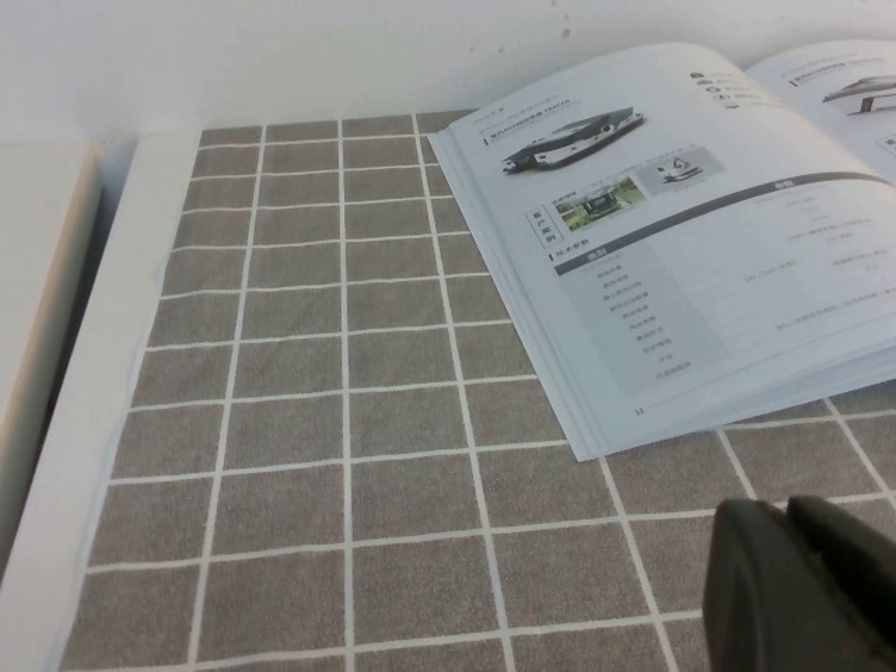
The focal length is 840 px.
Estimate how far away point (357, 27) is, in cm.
53.7
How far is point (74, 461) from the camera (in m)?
0.346
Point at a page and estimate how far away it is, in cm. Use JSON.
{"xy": [686, 245], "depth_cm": 40.5}
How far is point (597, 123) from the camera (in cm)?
50.2
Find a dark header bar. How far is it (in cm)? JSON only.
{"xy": [779, 185], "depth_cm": 42.0}
